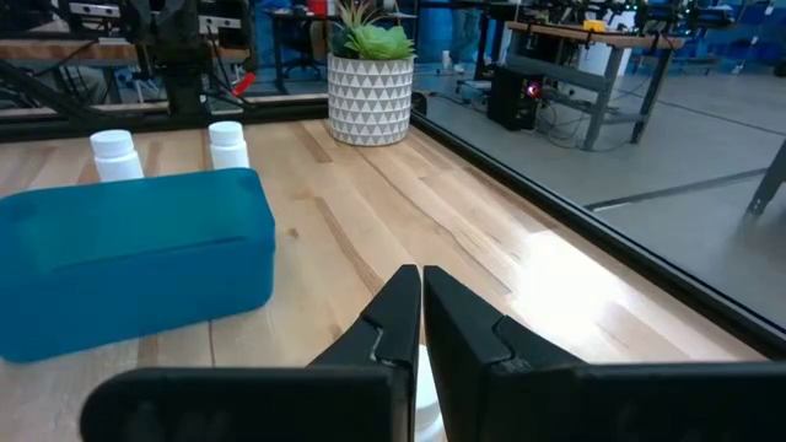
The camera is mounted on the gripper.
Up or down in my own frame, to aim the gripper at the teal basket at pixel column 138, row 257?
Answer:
Down.
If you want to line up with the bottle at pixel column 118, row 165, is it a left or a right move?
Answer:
Left.
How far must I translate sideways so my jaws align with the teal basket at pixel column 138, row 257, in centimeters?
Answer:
16.4cm to the left.
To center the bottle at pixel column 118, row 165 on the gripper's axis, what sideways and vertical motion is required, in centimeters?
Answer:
29.4cm to the left, 3.7cm down.
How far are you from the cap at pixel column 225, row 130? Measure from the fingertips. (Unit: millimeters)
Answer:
407mm.
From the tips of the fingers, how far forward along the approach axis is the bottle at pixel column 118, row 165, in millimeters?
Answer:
308mm.
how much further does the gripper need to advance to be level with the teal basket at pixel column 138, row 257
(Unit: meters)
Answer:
0.120m.
